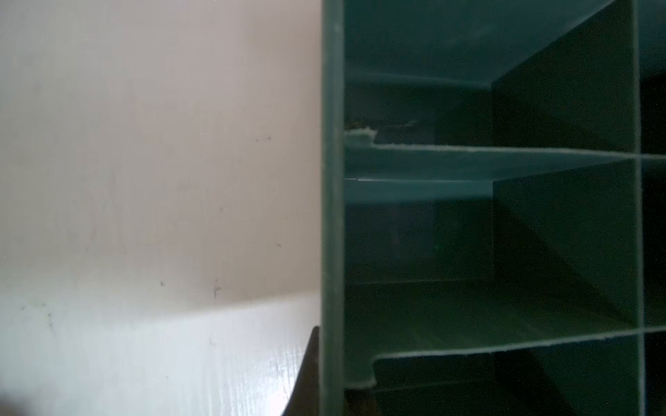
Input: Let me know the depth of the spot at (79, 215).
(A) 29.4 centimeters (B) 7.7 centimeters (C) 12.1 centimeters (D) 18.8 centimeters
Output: (C)
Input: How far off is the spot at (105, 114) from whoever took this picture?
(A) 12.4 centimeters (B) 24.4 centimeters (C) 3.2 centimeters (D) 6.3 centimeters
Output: (A)
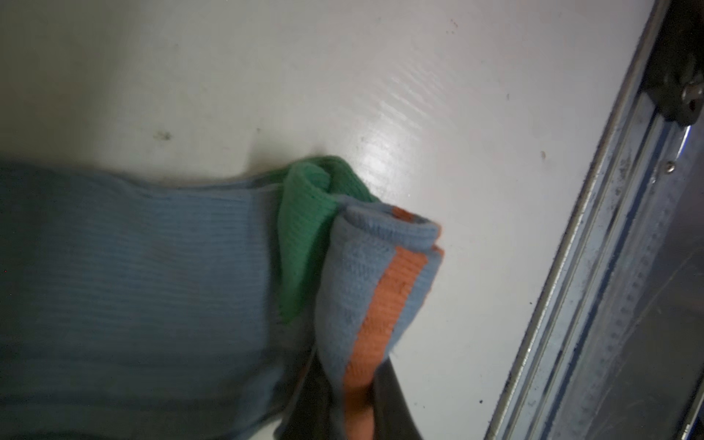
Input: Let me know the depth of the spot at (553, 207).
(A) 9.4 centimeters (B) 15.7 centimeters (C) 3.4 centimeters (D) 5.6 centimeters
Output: (B)
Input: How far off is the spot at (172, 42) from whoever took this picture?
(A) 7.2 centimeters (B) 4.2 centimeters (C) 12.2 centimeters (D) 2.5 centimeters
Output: (A)
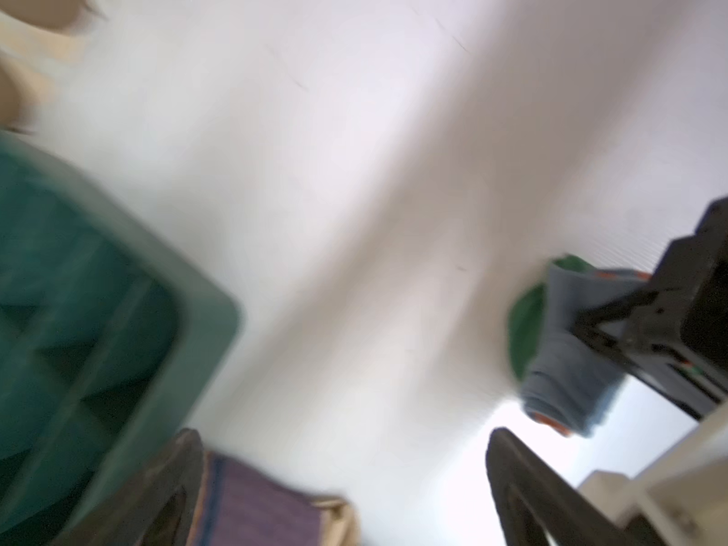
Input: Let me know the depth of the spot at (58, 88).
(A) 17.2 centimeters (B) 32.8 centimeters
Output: (B)
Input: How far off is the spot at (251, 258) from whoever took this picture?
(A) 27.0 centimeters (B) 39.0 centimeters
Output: (A)
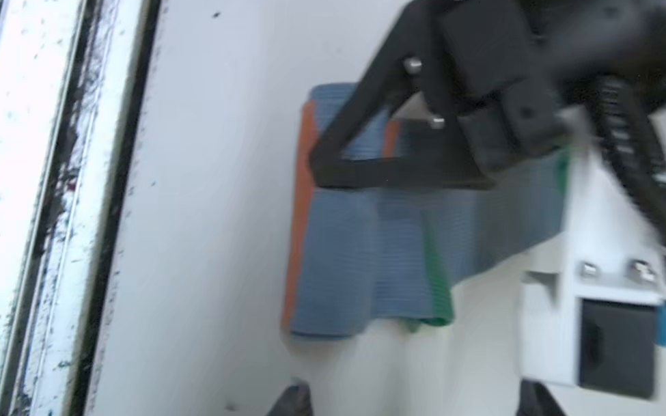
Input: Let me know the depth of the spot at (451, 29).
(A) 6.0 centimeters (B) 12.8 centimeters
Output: (B)
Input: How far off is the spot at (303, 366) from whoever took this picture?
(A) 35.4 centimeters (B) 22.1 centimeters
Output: (B)
